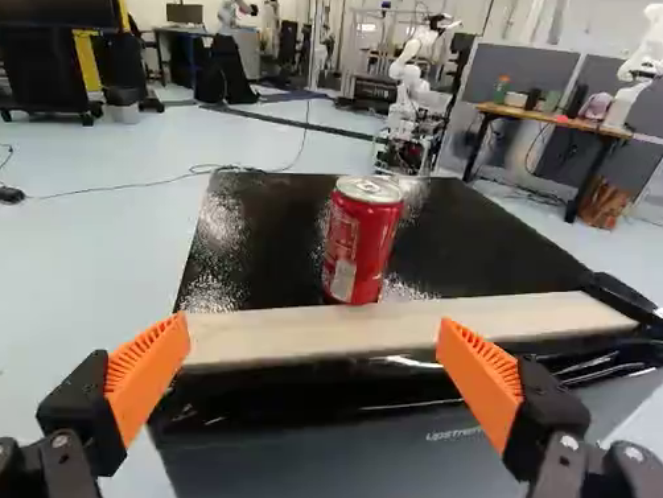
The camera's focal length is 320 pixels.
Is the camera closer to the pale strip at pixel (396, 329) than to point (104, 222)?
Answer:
Yes.
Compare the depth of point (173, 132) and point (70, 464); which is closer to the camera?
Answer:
Point (70, 464).
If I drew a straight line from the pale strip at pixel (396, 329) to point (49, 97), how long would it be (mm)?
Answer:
4606 millimeters.
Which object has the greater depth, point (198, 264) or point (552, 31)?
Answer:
Point (552, 31).
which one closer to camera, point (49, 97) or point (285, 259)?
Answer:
Point (285, 259).
